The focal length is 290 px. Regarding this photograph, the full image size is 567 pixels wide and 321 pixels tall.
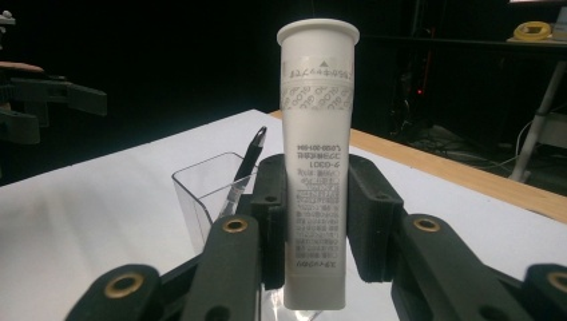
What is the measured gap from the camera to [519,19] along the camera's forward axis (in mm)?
1450

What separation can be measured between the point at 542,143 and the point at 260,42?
4.921ft

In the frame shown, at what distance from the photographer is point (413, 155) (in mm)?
504

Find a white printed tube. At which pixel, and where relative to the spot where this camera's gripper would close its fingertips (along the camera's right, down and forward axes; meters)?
(314, 166), offset (0.000, -0.005, -0.034)

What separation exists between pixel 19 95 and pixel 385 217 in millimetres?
358

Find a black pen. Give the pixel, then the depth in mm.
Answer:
(246, 166), 245 mm

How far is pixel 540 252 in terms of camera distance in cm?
28.4

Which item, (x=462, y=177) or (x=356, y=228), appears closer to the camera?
(x=356, y=228)

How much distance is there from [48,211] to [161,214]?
152 mm

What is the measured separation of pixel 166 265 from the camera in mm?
289

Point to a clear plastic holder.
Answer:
(202, 194)

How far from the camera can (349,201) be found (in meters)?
0.086

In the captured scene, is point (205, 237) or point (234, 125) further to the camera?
point (234, 125)

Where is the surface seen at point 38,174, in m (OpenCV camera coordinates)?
(-0.425, 0.025, 0.499)

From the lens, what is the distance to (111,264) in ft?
0.962

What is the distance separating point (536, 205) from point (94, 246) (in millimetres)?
537

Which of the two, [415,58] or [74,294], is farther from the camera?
[415,58]

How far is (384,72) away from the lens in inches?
67.20

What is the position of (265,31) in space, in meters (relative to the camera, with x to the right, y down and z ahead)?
(-0.055, -0.396, 0.891)

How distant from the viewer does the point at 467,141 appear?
189.9cm
